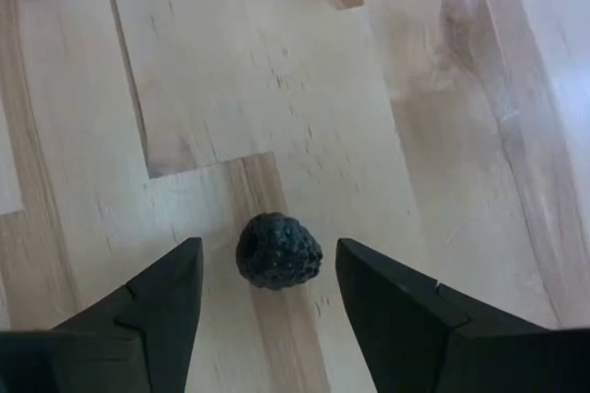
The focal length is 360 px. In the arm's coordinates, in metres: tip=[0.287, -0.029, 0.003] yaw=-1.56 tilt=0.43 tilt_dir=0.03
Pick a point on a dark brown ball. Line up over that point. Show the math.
Dark brown ball: at (278, 251)
Spot straight below the gripper: (280, 254)
Error right in the image ≈ -0.001 m
Error up in the image ≈ 0.001 m
Image right, in the arm's axes = (cos(yaw), sin(yaw)) = (cos(-1.56), sin(-1.56)) = (0.011, -1.000)
Image up, in the arm's axes = (-sin(yaw), cos(yaw)) = (1.000, 0.011)
Move = error right · image right + error up · image up = -0.001 · (0.011, -1.000) + 0.001 · (1.000, 0.011) = (0.001, 0.001) m
Target = tip + move = (0.287, -0.029) + (0.001, 0.001) = (0.288, -0.028) m
Length of the move = √(0.001² + 0.001²) = 0.001 m
Lined up before moving (within 0.02 m)? 0.001 < 0.02, so yes
